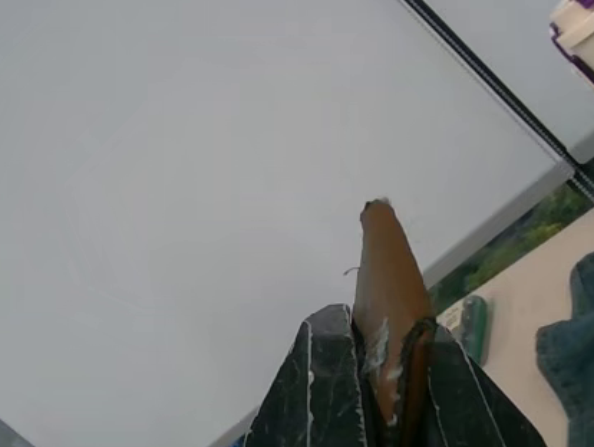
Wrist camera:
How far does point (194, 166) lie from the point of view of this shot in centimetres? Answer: 91.5 centimeters.
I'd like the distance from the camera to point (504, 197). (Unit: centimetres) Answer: 74.8 centimeters.
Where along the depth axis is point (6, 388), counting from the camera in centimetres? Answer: 129.6 centimeters.
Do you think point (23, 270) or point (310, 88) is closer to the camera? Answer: Point (310, 88).
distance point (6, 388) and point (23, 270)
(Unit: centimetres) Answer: 35.4 centimeters.
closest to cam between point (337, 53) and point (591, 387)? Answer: Point (591, 387).
